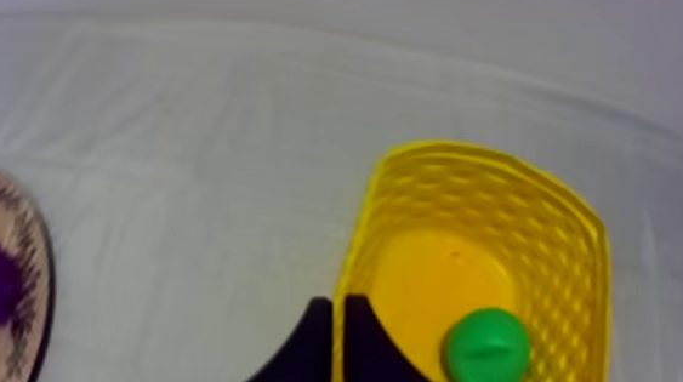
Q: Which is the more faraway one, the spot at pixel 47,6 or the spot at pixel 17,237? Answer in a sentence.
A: The spot at pixel 47,6 lies farther out.
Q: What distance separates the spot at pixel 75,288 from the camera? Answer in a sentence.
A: The spot at pixel 75,288 sits about 12.6 in away.
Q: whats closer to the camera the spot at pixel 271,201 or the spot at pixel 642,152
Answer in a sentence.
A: The spot at pixel 271,201 sits closer.
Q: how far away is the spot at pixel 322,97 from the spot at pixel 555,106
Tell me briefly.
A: Roughly 10.4 in in a straight line.
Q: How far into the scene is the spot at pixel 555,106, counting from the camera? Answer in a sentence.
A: The depth is 19.4 in.
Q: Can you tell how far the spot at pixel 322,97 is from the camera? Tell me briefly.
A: 17.8 in, roughly.
